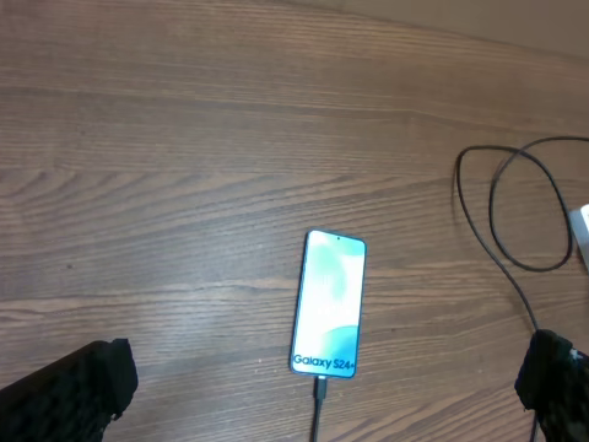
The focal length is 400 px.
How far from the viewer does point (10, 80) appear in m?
0.41

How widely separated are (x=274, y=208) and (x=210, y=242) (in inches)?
3.28

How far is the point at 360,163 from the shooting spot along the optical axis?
519 mm

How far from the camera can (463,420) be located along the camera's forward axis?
47.2 centimetres

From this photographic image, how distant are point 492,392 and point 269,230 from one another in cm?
35.4

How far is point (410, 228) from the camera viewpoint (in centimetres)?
51.8

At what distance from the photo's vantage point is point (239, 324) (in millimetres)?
417

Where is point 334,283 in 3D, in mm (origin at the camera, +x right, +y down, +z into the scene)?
(46, 71, 454)

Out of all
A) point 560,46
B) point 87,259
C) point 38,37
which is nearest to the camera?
point 87,259

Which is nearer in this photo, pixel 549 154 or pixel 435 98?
pixel 435 98

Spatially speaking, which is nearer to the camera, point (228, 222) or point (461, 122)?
point (228, 222)

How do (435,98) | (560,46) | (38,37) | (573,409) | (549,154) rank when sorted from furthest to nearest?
(560,46)
(549,154)
(435,98)
(38,37)
(573,409)

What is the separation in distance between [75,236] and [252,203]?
0.18 meters

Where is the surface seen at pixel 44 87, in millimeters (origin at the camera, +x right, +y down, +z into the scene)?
(-255, -136, 417)

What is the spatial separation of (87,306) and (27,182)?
0.434 feet

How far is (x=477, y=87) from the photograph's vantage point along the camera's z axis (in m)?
0.63

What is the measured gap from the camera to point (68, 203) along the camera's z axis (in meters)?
0.40

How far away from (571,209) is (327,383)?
1.677ft

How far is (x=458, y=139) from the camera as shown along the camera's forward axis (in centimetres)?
58.9

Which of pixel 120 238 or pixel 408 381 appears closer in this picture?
pixel 120 238

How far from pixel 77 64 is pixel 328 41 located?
315mm

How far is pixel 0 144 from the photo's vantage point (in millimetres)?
390

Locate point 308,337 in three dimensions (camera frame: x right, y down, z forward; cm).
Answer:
(1.6, 12.5, 43.0)
